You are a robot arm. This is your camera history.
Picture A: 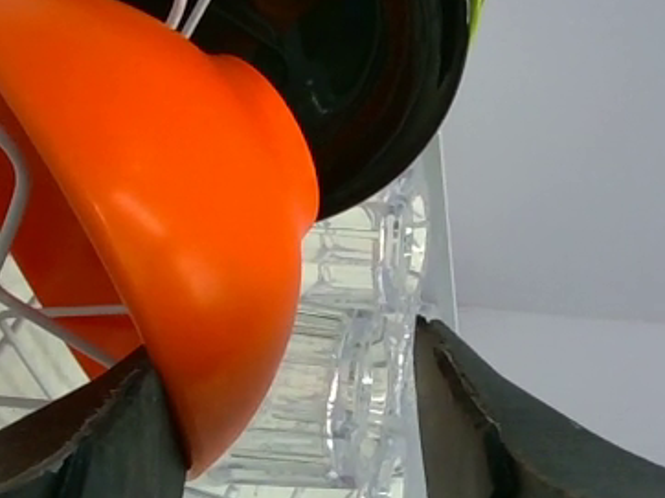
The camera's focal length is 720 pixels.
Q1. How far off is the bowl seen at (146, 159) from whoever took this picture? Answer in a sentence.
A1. The bowl seen at (146, 159) has a depth from the camera of 10 cm.

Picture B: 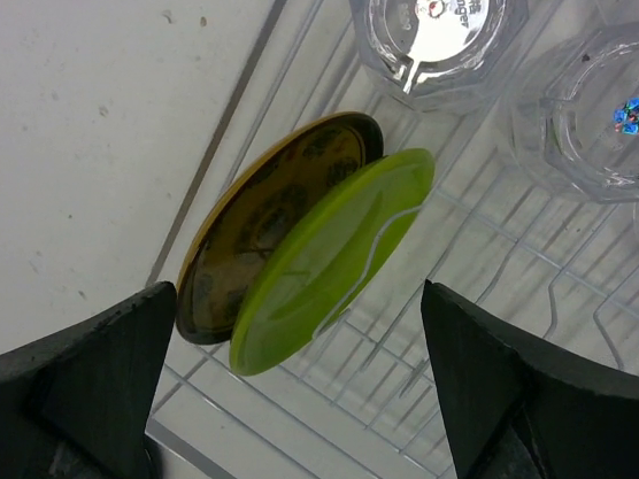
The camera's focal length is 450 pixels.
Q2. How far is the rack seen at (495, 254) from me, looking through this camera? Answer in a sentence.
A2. From where the picture was taken, the rack seen at (495, 254) is about 29 cm away.

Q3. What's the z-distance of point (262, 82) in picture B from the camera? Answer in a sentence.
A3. Measured from the camera, point (262, 82) in picture B is 30 cm away.

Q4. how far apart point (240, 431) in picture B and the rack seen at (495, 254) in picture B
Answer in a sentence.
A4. A string stretched from point (240, 431) in picture B to the rack seen at (495, 254) in picture B would measure 26 cm.

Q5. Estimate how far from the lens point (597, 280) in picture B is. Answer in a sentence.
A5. Point (597, 280) in picture B has a depth from the camera of 28 cm.

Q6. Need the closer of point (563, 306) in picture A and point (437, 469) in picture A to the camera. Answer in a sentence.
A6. Of point (437, 469) in picture A and point (563, 306) in picture A, the one nearer the lens is point (437, 469) in picture A.

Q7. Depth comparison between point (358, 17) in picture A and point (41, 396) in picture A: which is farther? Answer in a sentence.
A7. Between point (358, 17) in picture A and point (41, 396) in picture A, the more distant from the lens is point (41, 396) in picture A.

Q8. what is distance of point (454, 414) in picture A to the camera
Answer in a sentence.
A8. Looking through the camera, point (454, 414) in picture A is about 10 cm away.

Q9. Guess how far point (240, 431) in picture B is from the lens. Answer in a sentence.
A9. The z-distance from the camera to point (240, 431) in picture B is 39 cm.

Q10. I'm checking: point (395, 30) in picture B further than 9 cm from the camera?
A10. Yes

